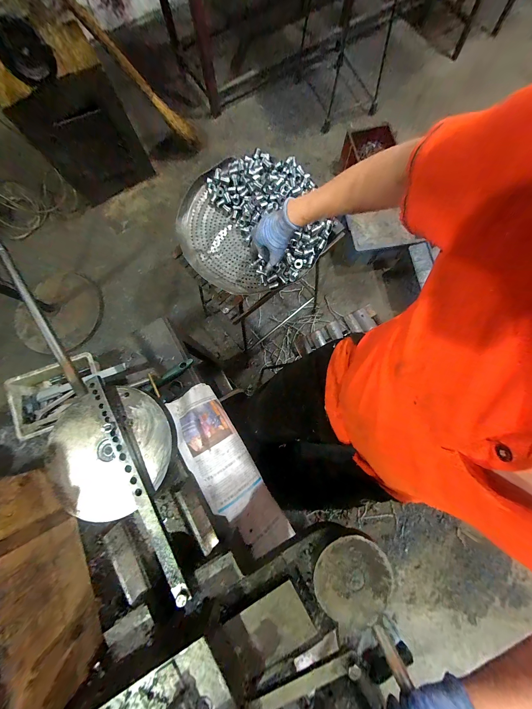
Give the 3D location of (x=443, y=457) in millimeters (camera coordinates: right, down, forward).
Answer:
(169, 98, 228)

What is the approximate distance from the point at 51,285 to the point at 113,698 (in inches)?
64.19

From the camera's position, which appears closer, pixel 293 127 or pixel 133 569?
pixel 133 569

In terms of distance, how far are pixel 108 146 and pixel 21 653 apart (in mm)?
1928

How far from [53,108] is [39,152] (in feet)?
0.738

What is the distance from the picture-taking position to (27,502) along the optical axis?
40.1 cm

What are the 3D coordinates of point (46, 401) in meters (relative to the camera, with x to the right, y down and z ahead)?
(-0.459, 0.098, 0.501)

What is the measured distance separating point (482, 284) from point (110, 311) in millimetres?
1598

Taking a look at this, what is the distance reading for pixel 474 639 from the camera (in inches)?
40.78

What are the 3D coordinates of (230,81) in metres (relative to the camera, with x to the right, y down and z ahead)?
(-0.234, -1.783, 1.569)

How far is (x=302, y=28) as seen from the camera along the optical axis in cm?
167.9

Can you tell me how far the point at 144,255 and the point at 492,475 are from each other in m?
1.633

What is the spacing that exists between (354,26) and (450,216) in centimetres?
262.0

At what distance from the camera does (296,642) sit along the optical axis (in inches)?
12.10

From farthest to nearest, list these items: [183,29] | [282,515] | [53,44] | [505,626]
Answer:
[183,29] > [505,626] > [53,44] > [282,515]

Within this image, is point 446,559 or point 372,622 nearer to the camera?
point 372,622

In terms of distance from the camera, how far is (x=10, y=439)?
1.661ft

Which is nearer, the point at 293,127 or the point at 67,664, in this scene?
the point at 67,664

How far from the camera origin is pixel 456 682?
0.961 feet

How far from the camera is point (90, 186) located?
1.410 m

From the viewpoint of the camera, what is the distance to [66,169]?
131.8cm

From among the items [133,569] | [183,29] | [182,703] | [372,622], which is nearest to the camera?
[182,703]

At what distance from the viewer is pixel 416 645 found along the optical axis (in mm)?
1061
